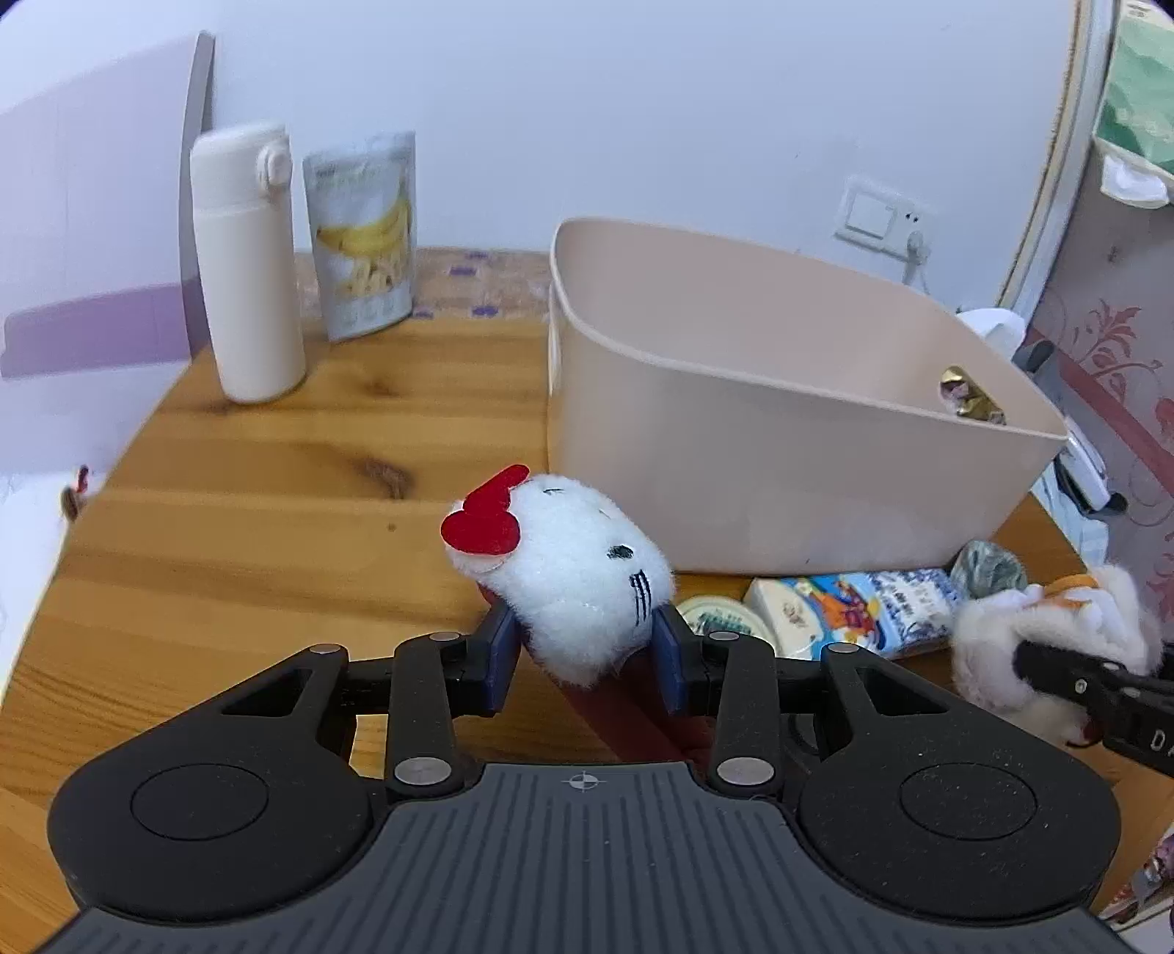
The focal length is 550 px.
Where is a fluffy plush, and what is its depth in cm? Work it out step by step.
Position in the image: (544, 541)
Edges: (489, 480), (635, 649)
Span in the image = √((635 - 489)² + (649 - 480)²) = 223 px
Physical span ≈ 6.3 cm
Depth = focal length × physical span / span in the image = 550 × 6.3 / 223 = 15.5 cm
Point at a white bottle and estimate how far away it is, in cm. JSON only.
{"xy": [242, 166], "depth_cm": 22.0}
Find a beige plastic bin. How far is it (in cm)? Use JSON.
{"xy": [752, 398], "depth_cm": 17.9}
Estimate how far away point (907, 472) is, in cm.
20.6
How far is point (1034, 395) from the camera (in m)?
0.252
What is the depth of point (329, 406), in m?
0.329
